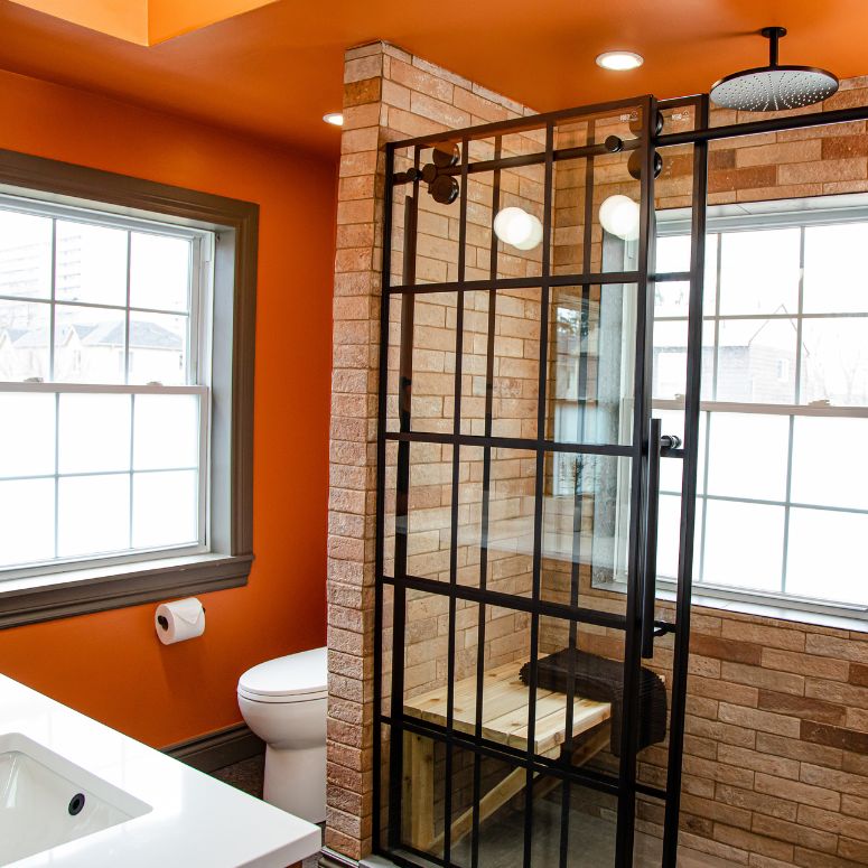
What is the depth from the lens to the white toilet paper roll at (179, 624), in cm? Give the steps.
Opposite edges: (154, 627), (205, 615)
True span across the line of sight ≈ 19.4 cm
Span in pixels = √((205 − 154)² + (627 − 615)²) = 52 px
Focal length ≈ 890 px
Distance = focal length × true span ÷ span in pixels = 890 × 19.4 ÷ 52 = 332.0 cm
